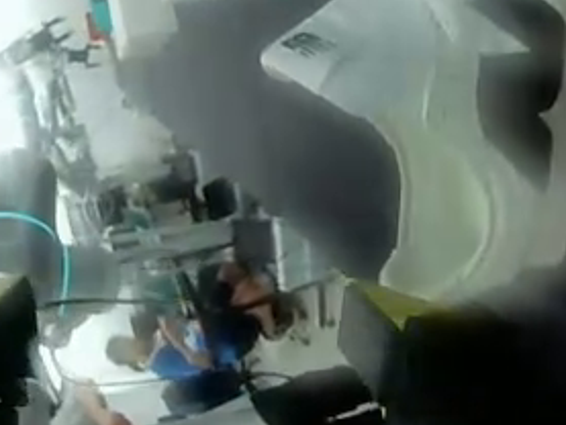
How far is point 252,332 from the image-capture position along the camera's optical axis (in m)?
2.71

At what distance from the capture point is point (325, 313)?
2.46 meters

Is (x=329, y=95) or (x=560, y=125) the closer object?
(x=329, y=95)

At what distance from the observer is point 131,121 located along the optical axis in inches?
158.58

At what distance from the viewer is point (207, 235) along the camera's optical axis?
229.5 cm

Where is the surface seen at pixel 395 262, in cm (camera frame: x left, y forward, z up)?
(-6.7, 25.2, -3.1)

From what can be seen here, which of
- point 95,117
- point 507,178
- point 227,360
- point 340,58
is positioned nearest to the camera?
point 340,58

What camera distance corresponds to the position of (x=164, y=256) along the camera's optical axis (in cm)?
218.1

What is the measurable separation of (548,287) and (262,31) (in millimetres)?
479

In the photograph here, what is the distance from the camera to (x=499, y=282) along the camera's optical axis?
0.23 meters

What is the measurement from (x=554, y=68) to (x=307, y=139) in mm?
384

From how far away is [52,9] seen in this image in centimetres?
356.0

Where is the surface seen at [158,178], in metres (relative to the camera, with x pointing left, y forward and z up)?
(1.124, 3.784, 0.295)

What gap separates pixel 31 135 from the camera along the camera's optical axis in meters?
1.45

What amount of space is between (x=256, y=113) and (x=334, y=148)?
23.5 centimetres

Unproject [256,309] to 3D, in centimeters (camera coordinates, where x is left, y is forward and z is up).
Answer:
(15.0, 267.8, -61.2)

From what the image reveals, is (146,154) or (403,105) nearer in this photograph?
(403,105)

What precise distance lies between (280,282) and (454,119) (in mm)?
2048

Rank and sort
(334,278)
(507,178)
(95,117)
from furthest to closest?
(95,117)
(334,278)
(507,178)

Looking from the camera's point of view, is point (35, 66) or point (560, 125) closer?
point (560, 125)

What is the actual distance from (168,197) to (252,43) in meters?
3.49

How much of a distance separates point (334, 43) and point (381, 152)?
250mm

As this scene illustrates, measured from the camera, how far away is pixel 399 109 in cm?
17.9
